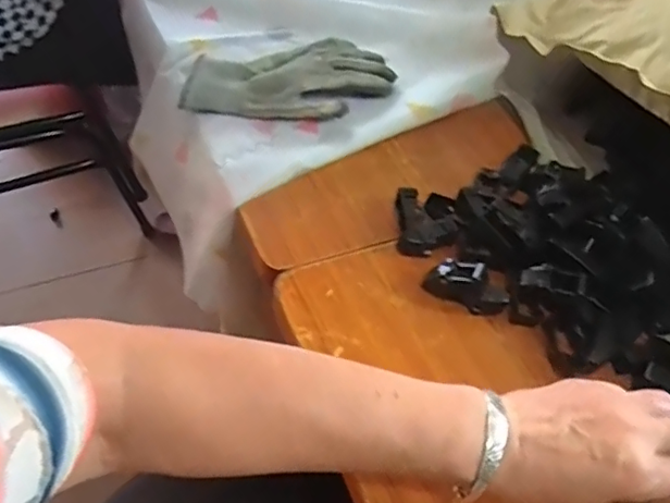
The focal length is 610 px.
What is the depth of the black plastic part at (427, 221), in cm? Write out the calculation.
Endpoints: (415, 188), (415, 256)
Physical size: about 5.7 cm
Apparent size = 256 - 188 = 68 px
Distance = focal length * physical size / apparent size = 610 * 5.7 / 68 = 51.1 cm
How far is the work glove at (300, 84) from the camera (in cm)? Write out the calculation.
Endpoints: (179, 102), (396, 74)
Physical size: about 22.3 cm
Apparent size = sqrt((396 - 179)^2 + (102 - 74)^2) = 219 px
Distance = focal length * physical size / apparent size = 610 * 22.3 / 219 = 62.1 cm
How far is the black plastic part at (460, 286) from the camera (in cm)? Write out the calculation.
Endpoints: (432, 268), (508, 304)
Physical size: about 6.7 cm
Apparent size = sqrt((508 - 432)^2 + (304 - 268)^2) = 84 px
Distance = focal length * physical size / apparent size = 610 * 6.7 / 84 = 48.7 cm
